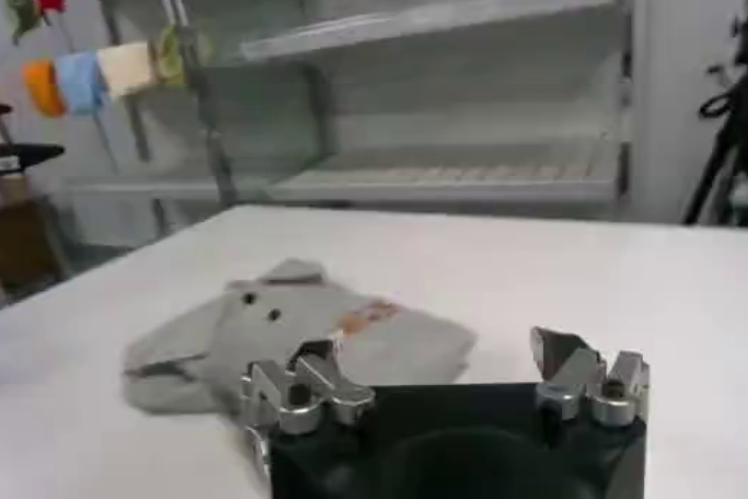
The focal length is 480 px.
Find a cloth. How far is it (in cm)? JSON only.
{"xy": [402, 346], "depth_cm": 37.7}
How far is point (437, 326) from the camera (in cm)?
39.9
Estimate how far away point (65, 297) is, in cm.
64.2
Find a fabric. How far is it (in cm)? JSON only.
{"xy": [127, 68], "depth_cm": 137.2}
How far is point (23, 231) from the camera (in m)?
2.53
